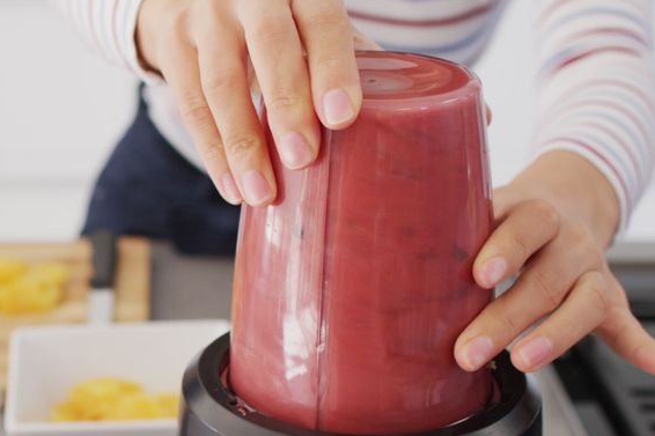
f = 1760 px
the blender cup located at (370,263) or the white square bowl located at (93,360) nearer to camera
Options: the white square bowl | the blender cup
the blender cup
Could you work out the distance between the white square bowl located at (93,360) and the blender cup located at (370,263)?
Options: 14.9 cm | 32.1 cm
32.1 cm
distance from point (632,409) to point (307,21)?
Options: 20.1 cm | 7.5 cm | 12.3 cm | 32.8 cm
32.8 cm
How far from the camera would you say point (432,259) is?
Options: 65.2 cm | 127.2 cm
65.2 cm
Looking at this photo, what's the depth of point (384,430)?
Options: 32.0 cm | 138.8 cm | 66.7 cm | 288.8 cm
66.7 cm
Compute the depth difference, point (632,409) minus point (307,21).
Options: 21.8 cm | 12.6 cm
21.8 cm
